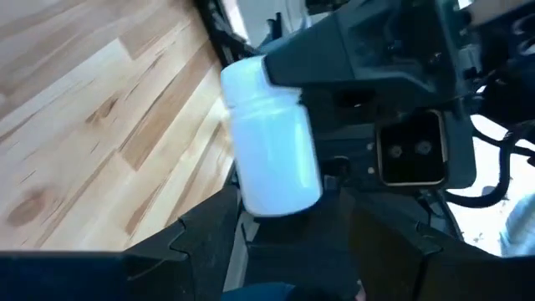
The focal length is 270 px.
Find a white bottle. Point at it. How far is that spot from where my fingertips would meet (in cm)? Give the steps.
Where the fingertips would meet: pixel (294, 200), depth ≈ 11.0 cm
White bottle: pixel (270, 126), depth ≈ 10.8 cm
Ahead = object depth - fingertip depth = 10.8 - 11.0 = -0.2 cm
Right of the fingertips ≈ -1.0 cm
Down from the fingertips ≈ -2.9 cm
Distance = sqrt(ahead^2 + right^2 + down^2) = sqrt((-0.2)^2 + (-1.0)^2 + (-2.9)^2) = 3.1 cm
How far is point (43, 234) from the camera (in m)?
0.242
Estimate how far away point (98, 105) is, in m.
0.298
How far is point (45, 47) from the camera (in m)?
0.251
